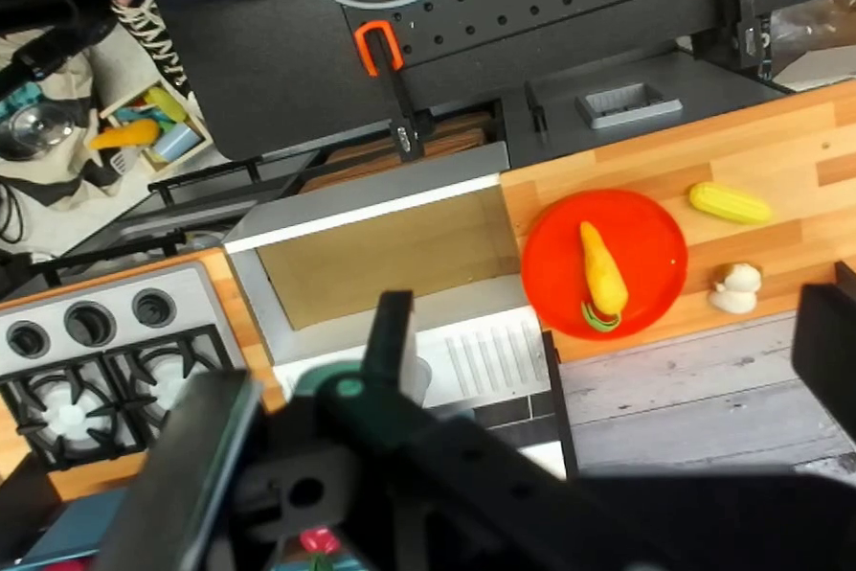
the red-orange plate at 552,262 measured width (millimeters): 184
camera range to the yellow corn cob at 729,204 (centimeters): 75
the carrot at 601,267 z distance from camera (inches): 30
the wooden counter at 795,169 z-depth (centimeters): 76
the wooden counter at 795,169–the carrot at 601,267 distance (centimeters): 24
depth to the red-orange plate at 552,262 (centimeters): 79
